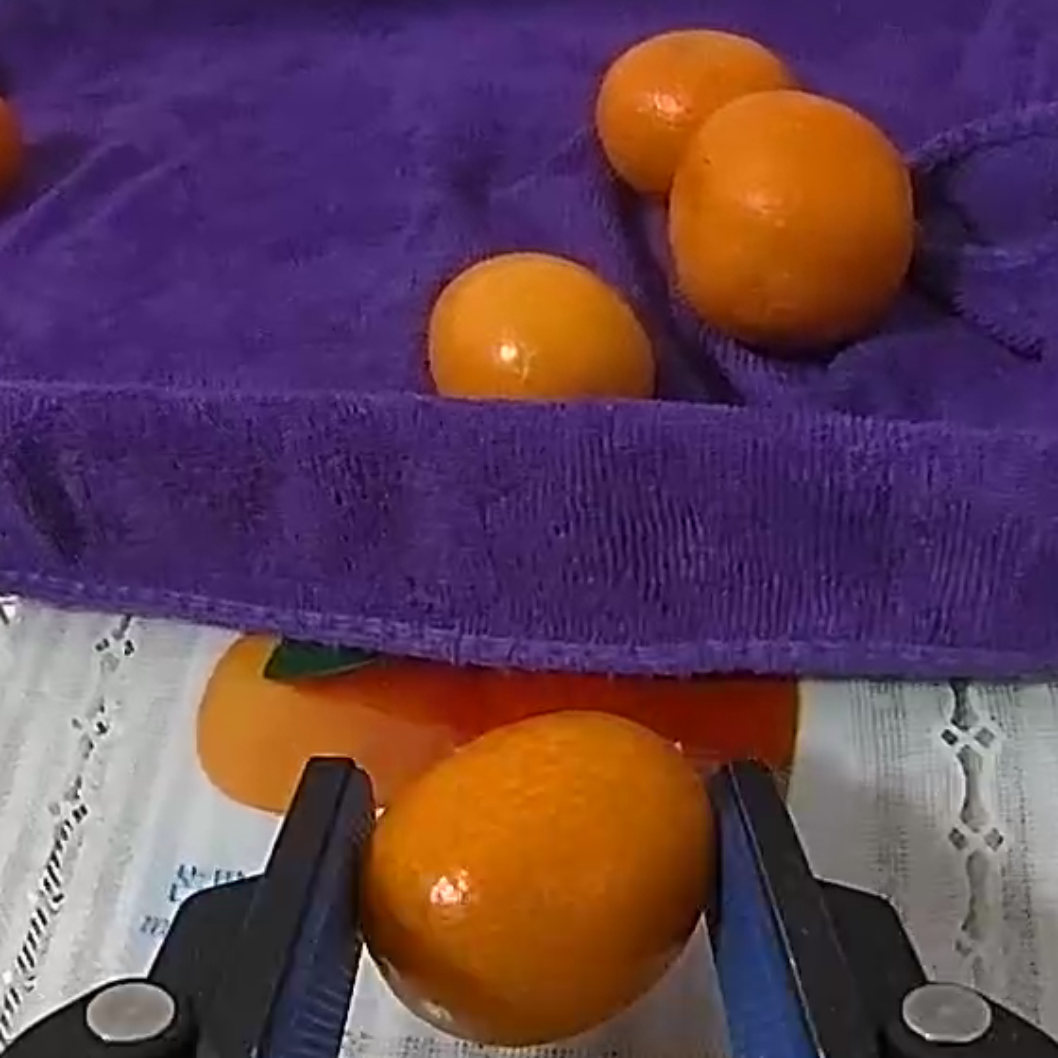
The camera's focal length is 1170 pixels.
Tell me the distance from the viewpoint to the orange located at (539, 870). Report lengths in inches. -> It's roughly 3.8 inches from the lens.
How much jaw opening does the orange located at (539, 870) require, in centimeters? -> It measures about 3.4 centimeters.
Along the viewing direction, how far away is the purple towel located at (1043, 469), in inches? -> About 5.0 inches from the camera.
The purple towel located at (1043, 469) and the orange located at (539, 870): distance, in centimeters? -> About 7.4 centimeters, straight-line.
